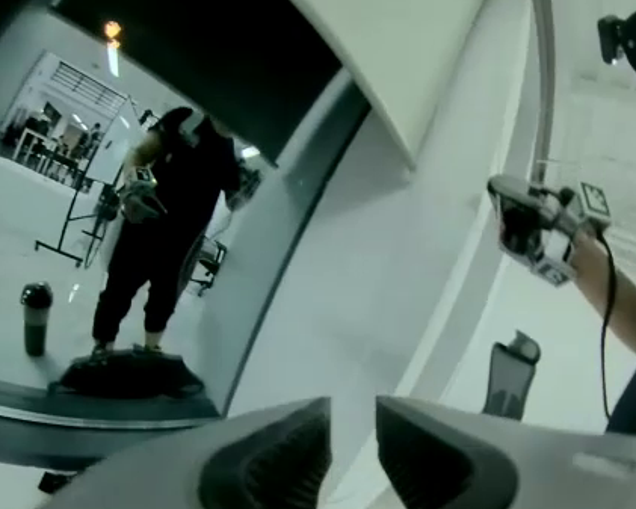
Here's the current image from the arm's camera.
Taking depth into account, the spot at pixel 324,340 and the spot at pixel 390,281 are 16.2 centimetres apart.
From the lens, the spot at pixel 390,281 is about 35.5 centimetres away.
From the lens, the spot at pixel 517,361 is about 96.9 centimetres away.
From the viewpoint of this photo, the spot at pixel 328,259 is 45.8 centimetres away.
